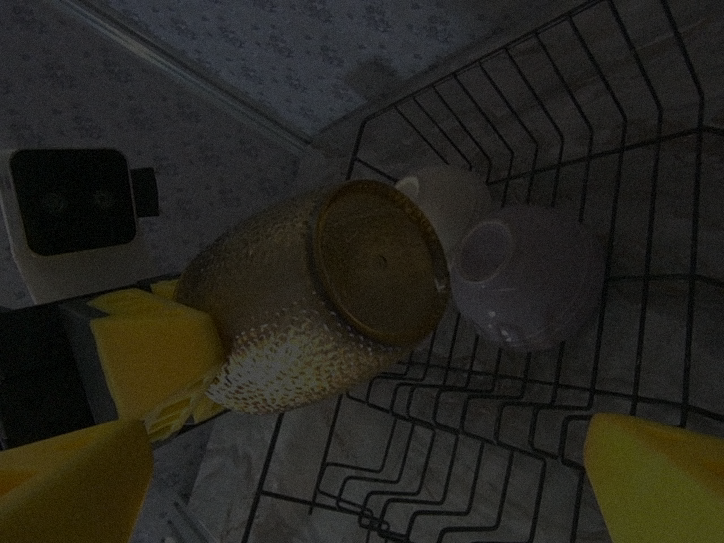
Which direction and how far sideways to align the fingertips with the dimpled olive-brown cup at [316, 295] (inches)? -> left 0.5
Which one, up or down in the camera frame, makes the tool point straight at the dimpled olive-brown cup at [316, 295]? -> up
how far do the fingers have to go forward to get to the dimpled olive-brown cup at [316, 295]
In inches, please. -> 1.0
